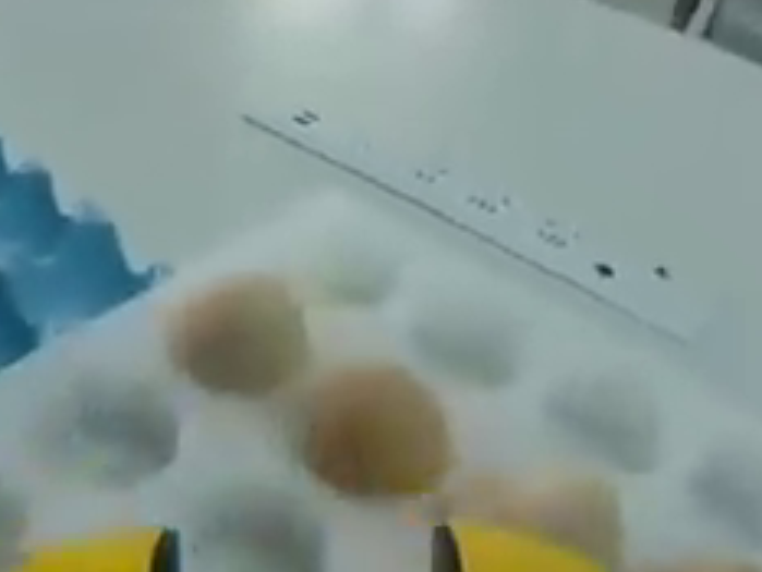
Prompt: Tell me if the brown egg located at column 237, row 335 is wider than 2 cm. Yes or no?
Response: yes

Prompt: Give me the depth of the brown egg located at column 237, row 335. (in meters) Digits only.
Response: 0.192

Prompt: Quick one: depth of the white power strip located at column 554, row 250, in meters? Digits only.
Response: 0.321

